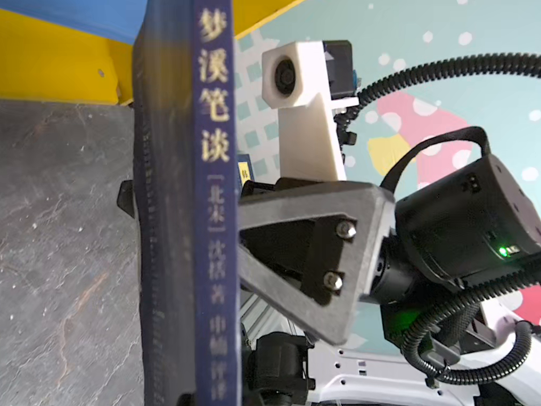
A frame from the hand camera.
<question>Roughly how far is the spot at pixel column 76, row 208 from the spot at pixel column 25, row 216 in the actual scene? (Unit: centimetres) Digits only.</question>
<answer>6.1</answer>
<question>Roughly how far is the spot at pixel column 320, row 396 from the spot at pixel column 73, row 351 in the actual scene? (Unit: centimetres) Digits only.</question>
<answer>30.0</answer>
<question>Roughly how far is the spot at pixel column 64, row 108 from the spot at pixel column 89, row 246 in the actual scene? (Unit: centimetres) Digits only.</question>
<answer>15.5</answer>
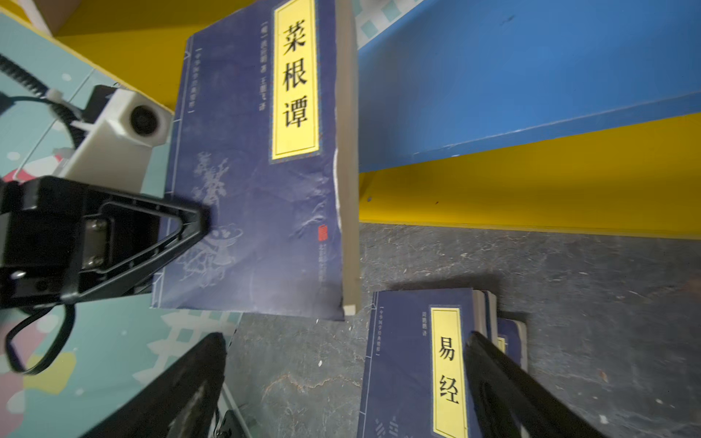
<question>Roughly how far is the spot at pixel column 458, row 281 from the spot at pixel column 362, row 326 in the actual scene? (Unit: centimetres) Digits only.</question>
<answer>14.5</answer>
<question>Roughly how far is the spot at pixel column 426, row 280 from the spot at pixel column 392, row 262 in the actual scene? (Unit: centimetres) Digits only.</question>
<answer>5.8</answer>
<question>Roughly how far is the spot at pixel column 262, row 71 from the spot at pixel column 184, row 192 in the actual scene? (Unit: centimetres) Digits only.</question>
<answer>9.1</answer>
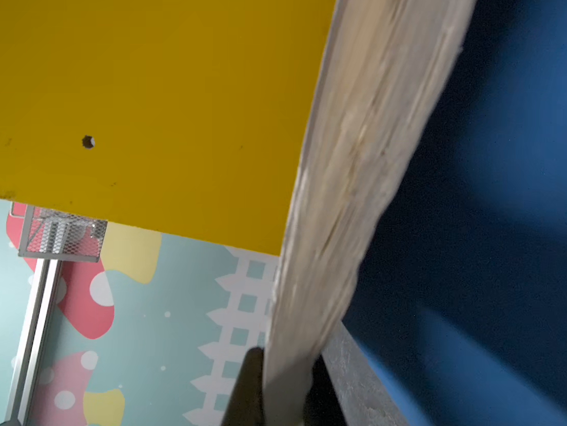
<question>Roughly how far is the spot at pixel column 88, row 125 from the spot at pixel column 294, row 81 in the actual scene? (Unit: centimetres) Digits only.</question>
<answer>11.0</answer>
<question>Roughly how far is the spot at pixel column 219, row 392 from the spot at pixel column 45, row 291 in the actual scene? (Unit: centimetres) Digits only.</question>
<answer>34.2</answer>
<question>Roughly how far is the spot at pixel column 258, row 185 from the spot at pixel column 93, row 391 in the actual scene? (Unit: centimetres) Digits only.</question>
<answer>60.9</answer>
